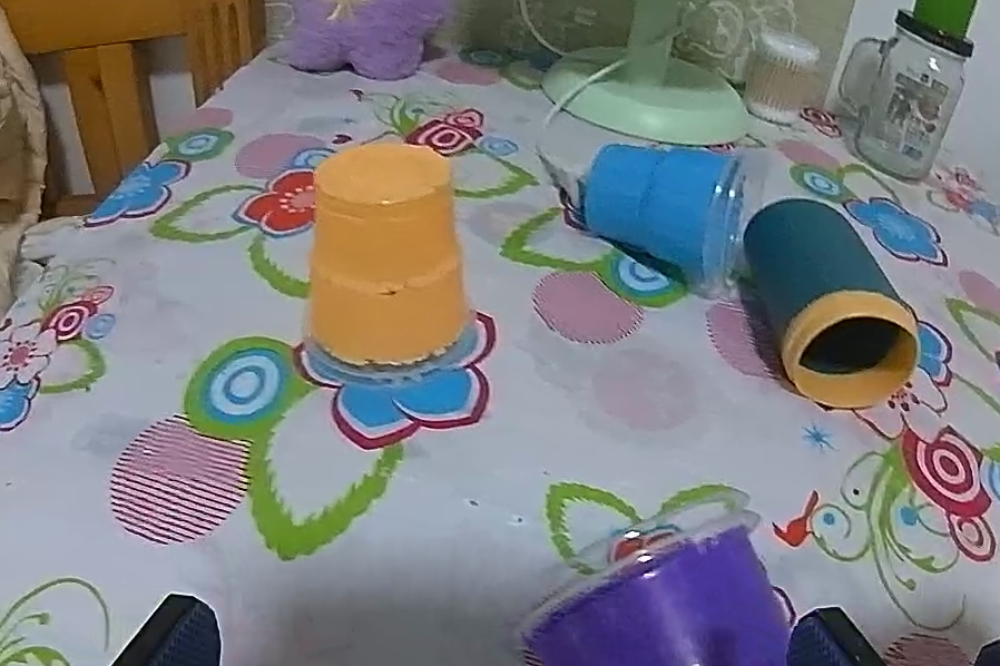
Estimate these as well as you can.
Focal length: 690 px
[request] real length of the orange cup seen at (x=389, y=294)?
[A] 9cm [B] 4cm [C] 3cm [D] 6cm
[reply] A
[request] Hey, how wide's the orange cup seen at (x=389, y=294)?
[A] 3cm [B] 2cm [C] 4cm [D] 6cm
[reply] D
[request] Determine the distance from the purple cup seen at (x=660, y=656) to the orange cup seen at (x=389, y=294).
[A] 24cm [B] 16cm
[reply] B
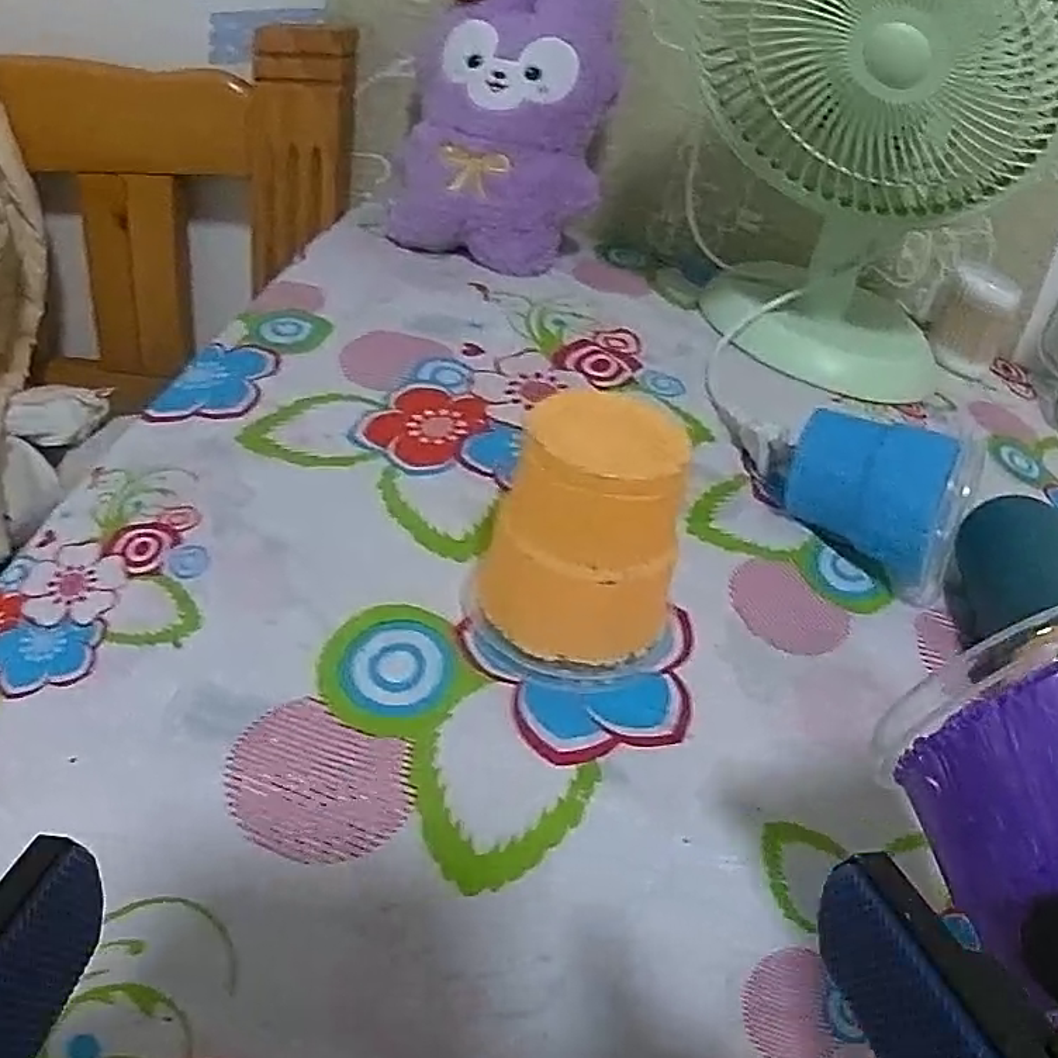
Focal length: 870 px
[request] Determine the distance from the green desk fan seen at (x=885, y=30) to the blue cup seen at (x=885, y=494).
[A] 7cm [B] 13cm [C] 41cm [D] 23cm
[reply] D
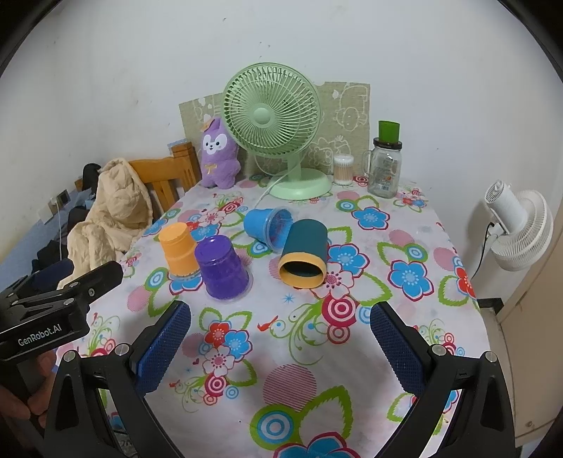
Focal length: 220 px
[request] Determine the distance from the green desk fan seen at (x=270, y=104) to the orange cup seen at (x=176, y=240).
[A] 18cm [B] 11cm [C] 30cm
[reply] C
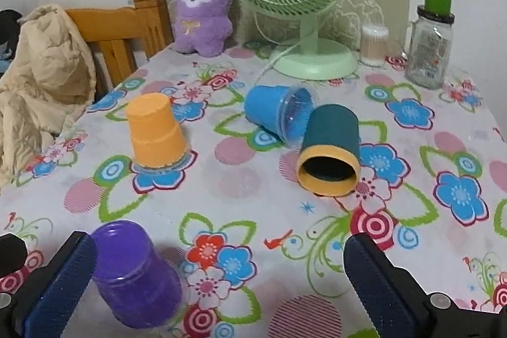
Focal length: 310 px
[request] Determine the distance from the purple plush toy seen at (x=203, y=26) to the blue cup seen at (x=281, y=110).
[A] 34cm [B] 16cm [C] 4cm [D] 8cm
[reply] A
